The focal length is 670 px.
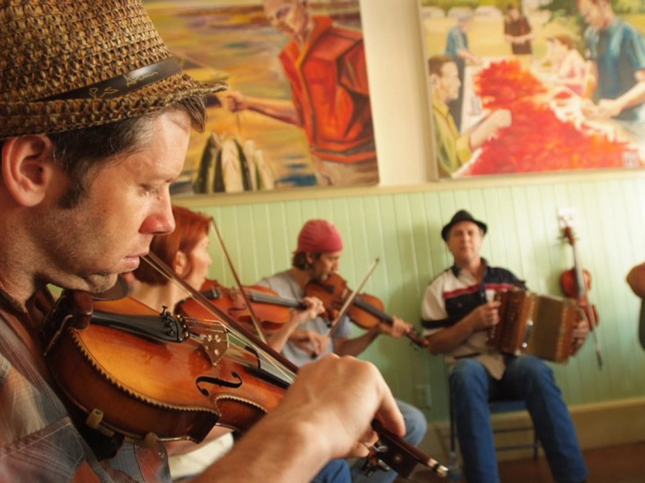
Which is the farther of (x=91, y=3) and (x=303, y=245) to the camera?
(x=303, y=245)

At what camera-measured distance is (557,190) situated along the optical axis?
388 cm

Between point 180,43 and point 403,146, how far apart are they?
4.35 ft

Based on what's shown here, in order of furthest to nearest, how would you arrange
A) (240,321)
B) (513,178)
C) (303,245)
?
(513,178), (303,245), (240,321)

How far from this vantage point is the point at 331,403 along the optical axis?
2.18ft

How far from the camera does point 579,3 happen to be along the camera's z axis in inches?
154

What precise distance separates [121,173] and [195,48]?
2.95 m

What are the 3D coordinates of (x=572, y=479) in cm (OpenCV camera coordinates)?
(106, 101, 284)

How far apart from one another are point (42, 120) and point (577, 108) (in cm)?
370

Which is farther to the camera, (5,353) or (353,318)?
(353,318)

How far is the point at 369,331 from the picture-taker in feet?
11.0

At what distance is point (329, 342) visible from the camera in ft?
10.2

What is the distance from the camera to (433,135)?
3.76 meters

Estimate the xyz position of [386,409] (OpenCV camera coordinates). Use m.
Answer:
(0.07, 0.18, 0.74)

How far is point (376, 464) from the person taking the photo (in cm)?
82

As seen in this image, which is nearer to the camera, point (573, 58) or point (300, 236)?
point (300, 236)

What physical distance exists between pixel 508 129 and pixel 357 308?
4.60ft

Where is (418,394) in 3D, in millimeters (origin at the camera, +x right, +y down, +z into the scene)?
(521, 826, 3620)

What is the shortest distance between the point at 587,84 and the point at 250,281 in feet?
7.38

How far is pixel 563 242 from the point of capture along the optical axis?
3.85 m

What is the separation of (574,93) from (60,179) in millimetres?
3675

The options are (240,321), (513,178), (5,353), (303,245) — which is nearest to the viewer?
(5,353)

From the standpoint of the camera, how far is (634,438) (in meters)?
3.82
